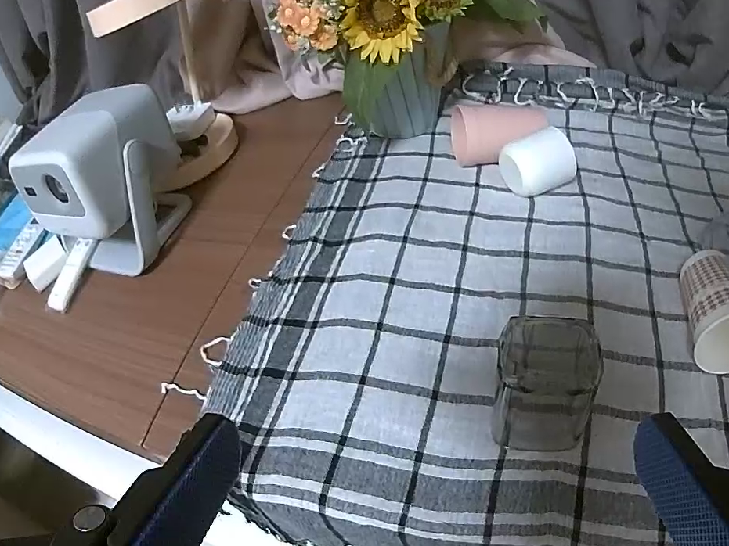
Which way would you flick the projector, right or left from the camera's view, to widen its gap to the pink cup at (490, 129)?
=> left
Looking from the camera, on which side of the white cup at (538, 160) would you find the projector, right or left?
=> left
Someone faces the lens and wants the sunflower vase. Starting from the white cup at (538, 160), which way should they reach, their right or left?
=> right
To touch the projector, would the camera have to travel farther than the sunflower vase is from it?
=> no
